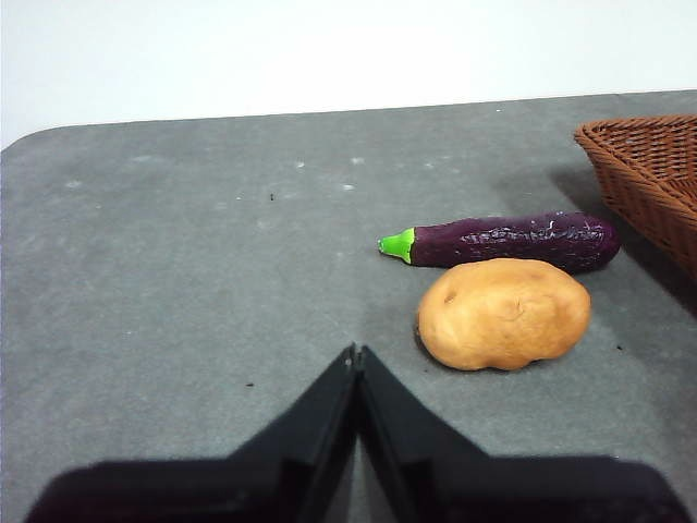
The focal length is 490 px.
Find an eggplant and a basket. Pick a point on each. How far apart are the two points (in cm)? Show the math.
Eggplant: pixel (577, 242), depth: about 34.8 cm
Basket: pixel (657, 193), depth: about 33.7 cm
Gap across the image: about 5.9 cm
Depth gap = 34.8 - 33.7 = 1.1 cm
Straight-line distance = sqrt(gap across the image^2 + depth gap^2) = sqrt(5.9^2 + 1.1^2) = 6.0 cm
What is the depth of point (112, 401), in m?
0.274
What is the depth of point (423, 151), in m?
0.579
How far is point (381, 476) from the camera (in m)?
0.090
